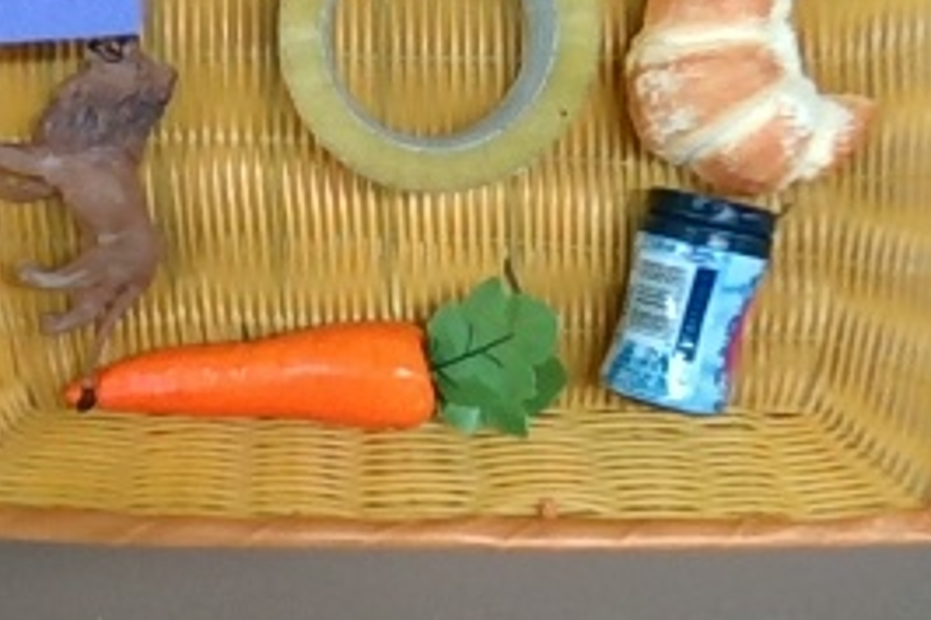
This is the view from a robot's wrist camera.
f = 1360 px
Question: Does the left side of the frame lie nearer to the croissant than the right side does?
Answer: no

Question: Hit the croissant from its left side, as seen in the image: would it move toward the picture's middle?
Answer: no

